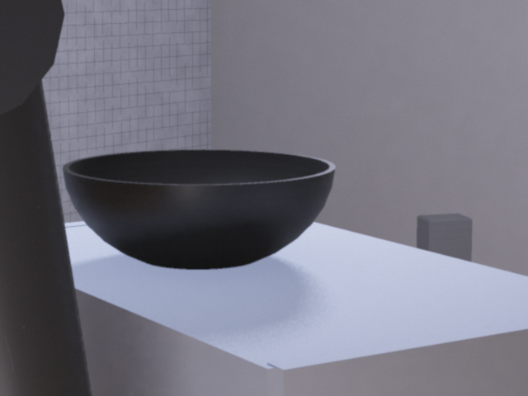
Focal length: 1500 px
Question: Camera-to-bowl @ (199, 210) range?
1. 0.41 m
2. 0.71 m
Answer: 2.

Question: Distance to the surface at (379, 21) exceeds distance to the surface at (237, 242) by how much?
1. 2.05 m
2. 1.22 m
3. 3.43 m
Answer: 3.

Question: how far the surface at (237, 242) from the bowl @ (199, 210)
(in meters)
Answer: 0.03 m

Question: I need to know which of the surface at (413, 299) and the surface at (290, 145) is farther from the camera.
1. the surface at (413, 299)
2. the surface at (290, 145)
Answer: 2.

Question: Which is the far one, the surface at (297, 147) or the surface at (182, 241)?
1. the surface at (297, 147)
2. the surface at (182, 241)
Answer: 1.

